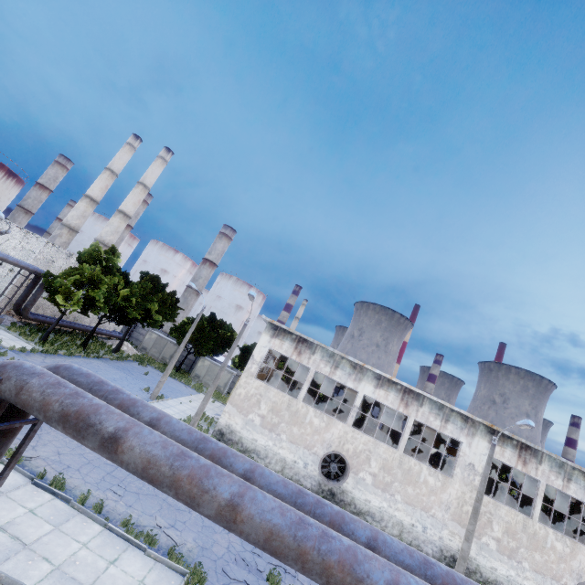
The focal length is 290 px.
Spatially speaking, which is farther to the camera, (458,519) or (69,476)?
(458,519)

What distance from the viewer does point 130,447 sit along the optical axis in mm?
4051

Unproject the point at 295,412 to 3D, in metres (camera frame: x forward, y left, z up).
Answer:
(22.25, -0.24, -9.14)

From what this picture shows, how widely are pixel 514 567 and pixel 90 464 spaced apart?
87.8 feet

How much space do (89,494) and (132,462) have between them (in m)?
8.93

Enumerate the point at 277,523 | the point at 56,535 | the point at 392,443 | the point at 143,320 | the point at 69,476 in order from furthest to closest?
the point at 392,443
the point at 143,320
the point at 69,476
the point at 56,535
the point at 277,523

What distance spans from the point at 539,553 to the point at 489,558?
343cm

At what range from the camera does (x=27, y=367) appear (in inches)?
177

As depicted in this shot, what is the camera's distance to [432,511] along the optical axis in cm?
2042

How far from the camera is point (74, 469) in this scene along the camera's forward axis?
11.6 m

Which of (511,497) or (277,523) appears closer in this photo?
(277,523)

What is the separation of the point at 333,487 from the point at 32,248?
3333 centimetres

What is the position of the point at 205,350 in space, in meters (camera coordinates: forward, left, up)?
(43.41, 12.95, -8.61)

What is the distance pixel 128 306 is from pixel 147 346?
52.4 feet

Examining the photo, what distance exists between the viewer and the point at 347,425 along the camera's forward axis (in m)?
22.0

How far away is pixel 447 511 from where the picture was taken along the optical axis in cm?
2042

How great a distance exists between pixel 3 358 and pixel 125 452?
21.4 meters

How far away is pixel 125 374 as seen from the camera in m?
28.2

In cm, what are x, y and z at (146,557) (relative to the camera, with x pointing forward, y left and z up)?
(924, 461, -836)

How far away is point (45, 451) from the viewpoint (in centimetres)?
1180

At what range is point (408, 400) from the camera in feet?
73.5

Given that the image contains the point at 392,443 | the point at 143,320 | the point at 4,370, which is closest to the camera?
the point at 4,370

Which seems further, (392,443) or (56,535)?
(392,443)
